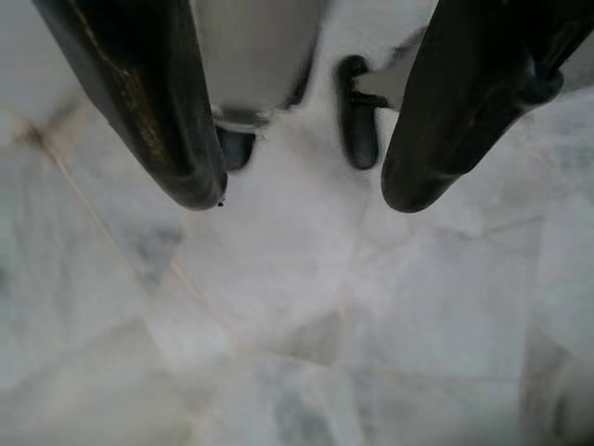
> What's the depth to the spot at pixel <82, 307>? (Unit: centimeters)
56.8
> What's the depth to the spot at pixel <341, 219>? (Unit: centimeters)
65.0
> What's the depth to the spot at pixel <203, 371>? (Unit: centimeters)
60.9
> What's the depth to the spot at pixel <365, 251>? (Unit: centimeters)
66.2
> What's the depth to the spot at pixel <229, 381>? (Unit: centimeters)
61.9
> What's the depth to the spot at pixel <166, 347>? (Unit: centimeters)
59.5
